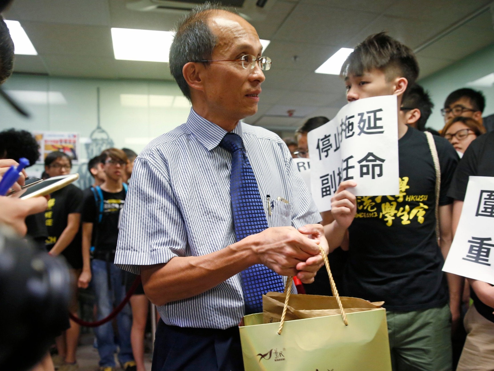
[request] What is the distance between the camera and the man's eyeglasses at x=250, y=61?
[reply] About 1.136 meters from the camera.
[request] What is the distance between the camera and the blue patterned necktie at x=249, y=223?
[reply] About 1.057 meters from the camera.
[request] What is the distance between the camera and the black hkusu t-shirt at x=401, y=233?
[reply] About 1.342 meters from the camera.
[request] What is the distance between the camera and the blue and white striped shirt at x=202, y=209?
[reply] About 1.060 meters from the camera.
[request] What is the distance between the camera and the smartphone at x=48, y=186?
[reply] About 0.889 meters from the camera.
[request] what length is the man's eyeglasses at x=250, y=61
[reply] 0.169 meters, roughly.
